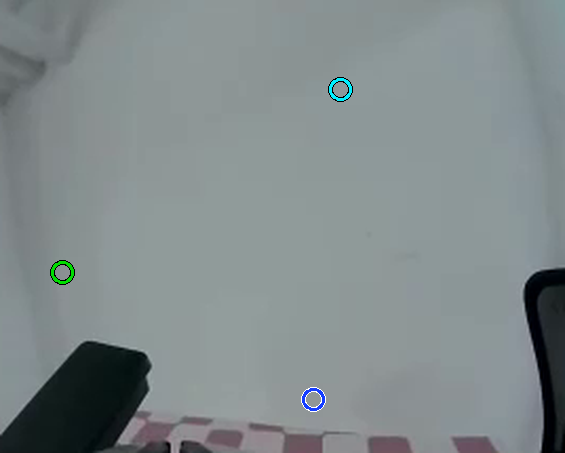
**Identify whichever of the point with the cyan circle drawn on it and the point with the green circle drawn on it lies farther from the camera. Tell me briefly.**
The point with the green circle drawn on it is the more distant one.

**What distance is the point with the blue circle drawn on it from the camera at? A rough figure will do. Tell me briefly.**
Close to 107 cm.

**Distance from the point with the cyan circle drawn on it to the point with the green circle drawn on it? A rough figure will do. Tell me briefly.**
Roughly 134 cm.

